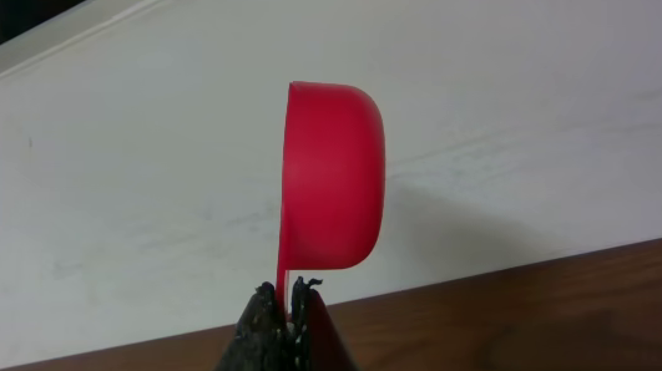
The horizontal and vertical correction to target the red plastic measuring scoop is thirteen millimetres right and thirty-six millimetres up.
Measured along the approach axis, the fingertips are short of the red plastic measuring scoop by fourteen millimetres.
